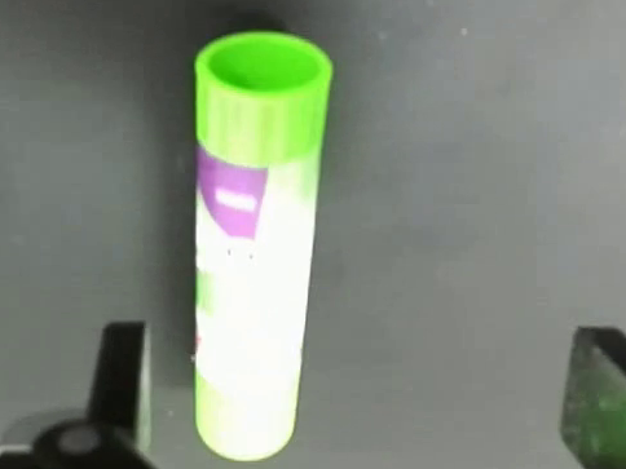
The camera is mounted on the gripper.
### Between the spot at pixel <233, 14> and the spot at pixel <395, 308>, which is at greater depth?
the spot at pixel <395, 308>

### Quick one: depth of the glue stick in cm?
approximately 19.0 cm

